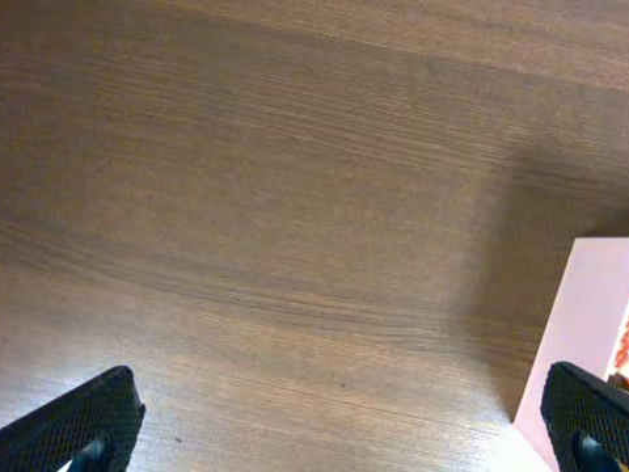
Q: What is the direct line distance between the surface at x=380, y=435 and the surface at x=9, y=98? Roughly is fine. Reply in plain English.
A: I'd say 49 cm.
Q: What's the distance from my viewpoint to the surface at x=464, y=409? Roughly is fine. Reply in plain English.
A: About 39 cm.
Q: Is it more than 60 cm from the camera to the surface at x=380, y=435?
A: no
